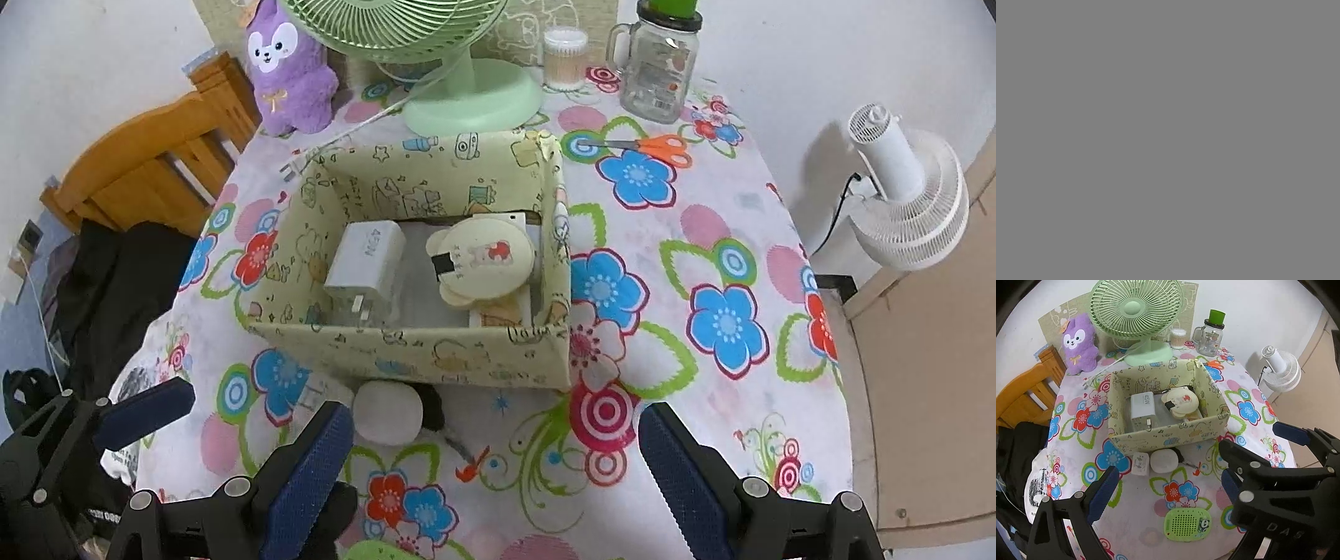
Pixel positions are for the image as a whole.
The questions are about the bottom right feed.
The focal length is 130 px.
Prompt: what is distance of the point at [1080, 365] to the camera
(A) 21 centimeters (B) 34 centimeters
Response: B

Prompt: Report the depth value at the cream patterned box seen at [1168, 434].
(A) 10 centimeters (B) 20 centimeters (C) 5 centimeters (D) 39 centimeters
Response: B

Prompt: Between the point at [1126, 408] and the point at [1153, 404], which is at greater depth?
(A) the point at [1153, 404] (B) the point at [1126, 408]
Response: B

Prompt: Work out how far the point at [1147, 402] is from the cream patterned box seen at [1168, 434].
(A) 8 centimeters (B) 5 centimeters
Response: A

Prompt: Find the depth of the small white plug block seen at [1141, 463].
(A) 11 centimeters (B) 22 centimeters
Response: B

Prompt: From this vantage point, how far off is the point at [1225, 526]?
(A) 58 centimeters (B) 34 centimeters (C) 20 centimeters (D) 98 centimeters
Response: C

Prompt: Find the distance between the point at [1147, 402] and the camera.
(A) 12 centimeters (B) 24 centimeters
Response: B

